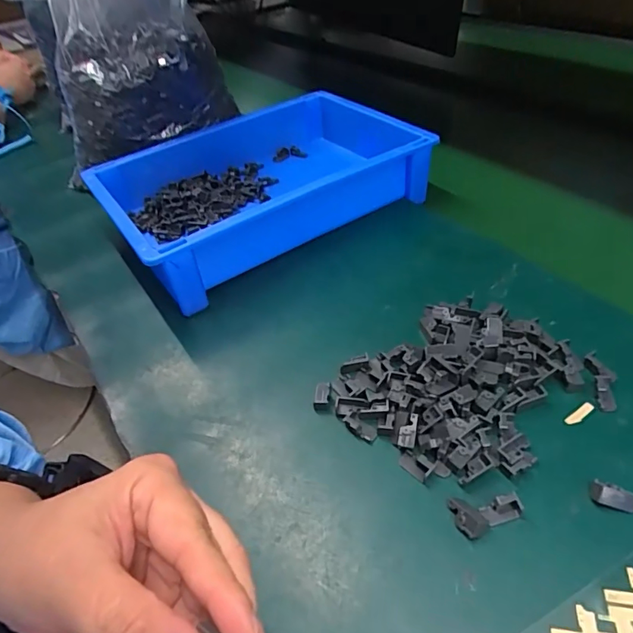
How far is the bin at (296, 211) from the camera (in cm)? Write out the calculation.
Edge pixels: (150, 270), (432, 132)
Physical span ≈ 32.8 cm
Span in the image = sqrt((432 - 150)^2 + (270 - 132)^2) = 314 px
Focal length ≈ 480 px
Depth = focal length * physical span / span in the image = 480 * 32.8 / 314 = 50.1 cm
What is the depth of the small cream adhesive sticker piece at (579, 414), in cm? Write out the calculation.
Edge pixels: (567, 425), (592, 404)
Physical span ≈ 2.1 cm
Span in the image = sqrt((592 - 567)^2 + (425 - 404)^2) = 33 px
Depth = focal length * physical span / span in the image = 480 * 2.1 / 33 = 30.5 cm
